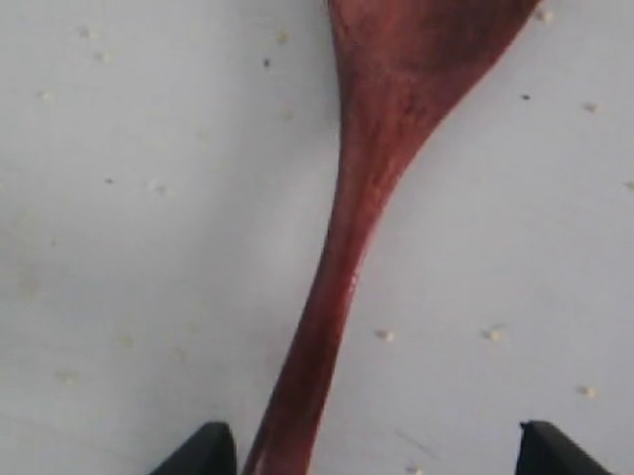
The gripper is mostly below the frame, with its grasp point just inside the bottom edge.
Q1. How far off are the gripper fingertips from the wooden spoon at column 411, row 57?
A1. My estimate: 7.7cm.

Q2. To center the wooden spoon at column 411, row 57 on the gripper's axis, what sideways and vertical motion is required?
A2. The gripper should go 0.7cm to the right and 7.0cm up.

